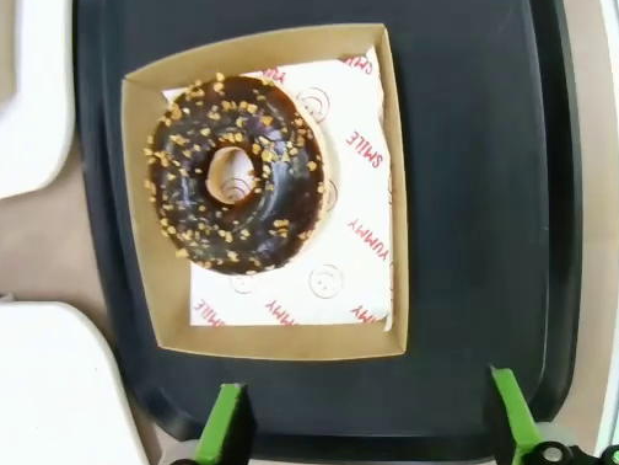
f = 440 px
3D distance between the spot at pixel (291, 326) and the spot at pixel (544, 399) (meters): 0.149
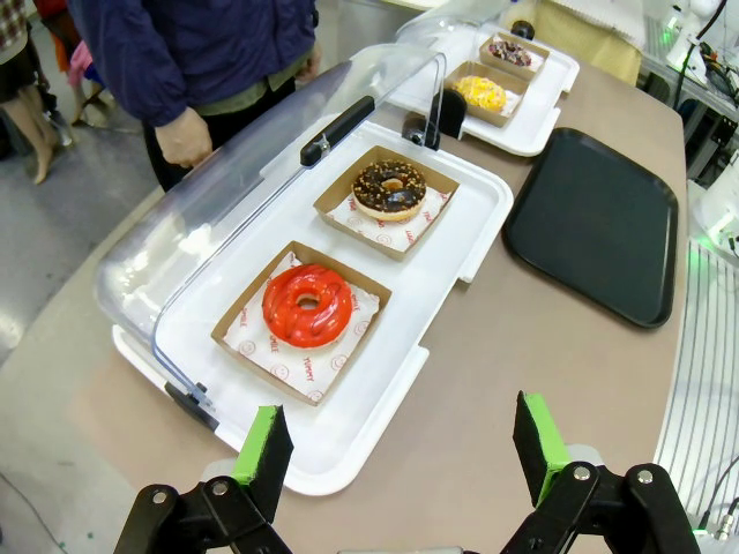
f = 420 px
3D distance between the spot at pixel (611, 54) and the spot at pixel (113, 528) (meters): 2.363
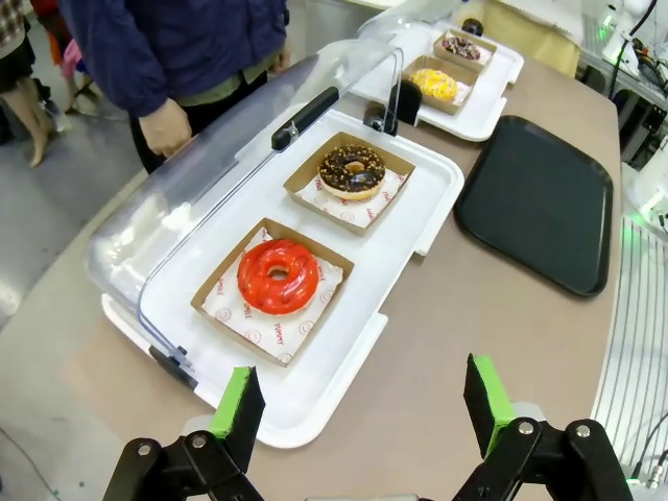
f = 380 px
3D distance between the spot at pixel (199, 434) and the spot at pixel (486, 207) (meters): 0.533
